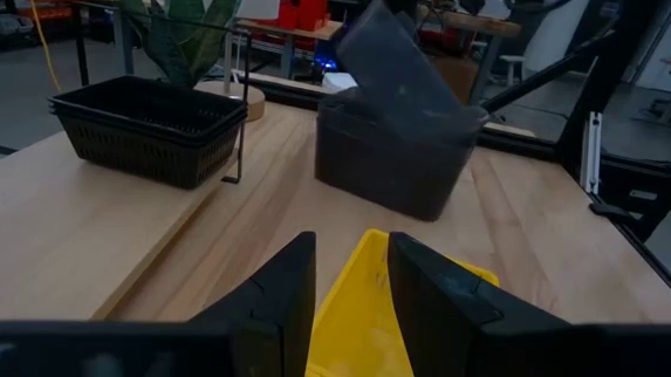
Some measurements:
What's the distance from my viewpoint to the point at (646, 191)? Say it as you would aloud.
Seventy-six centimetres.
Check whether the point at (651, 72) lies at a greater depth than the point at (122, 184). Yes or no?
Yes.
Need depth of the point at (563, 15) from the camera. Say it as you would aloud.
Four hundred twenty-four centimetres.
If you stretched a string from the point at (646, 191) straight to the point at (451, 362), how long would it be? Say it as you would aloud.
Ninety-one centimetres.
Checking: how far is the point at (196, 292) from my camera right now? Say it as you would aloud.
Thirty-two centimetres.
